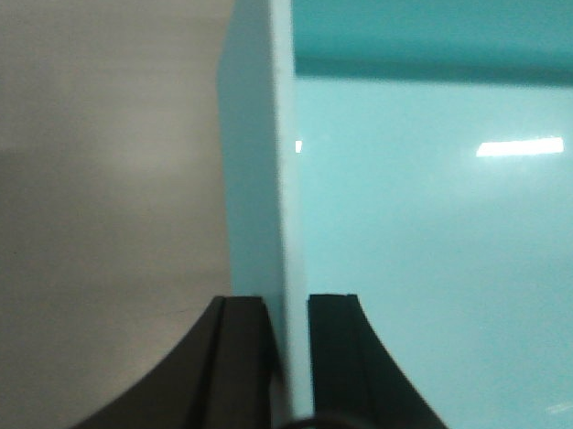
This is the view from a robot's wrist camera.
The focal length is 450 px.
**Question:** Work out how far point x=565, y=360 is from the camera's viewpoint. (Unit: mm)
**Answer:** About 227 mm.

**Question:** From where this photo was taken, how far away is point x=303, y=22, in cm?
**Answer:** That's 20.3 cm.

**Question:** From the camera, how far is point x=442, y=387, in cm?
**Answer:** Its depth is about 21.6 cm.

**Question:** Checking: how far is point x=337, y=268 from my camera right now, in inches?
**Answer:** Approximately 8.6 in.

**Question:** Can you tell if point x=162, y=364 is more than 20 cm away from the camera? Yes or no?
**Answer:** no

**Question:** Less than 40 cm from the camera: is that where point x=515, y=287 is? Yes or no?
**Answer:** yes

